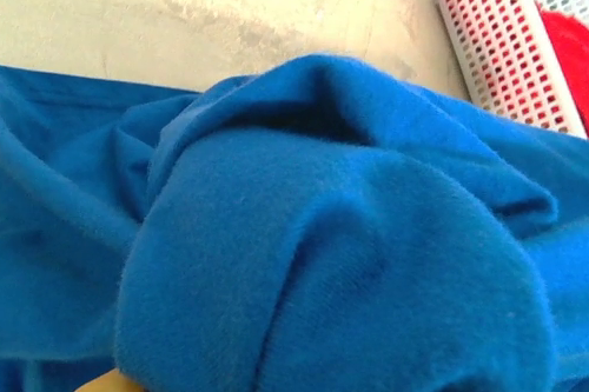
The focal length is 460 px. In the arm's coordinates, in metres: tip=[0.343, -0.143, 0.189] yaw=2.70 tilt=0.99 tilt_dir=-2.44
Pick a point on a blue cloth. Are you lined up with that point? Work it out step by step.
Blue cloth: pixel (345, 305)
Spot straight below the gripper: (250, 339)
Offset right in the picture: about -0.010 m (measured in the arm's xy plane; from this camera angle, the point appears right of the landing spot)
Offset up in the picture: about 0.002 m
Picture right, in the arm's axes = (cos(yaw), sin(yaw)) = (cos(2.70), sin(2.70)) = (-0.904, 0.427)
Picture up, in the arm's axes = (-sin(yaw), cos(yaw)) = (-0.427, -0.904)
Move = offset right * picture right + offset up * picture up = -0.010 * (-0.904, 0.427) + 0.002 * (-0.427, -0.904) = (0.008, -0.006) m
Goal = tip + move = (0.343, -0.143) + (0.008, -0.006) = (0.351, -0.149) m
Length of the move = sqrt(0.008^2 + (-0.006)^2) = 0.010 m
Lined up (within 0.02 m)? 0.010 < 0.02, so yes
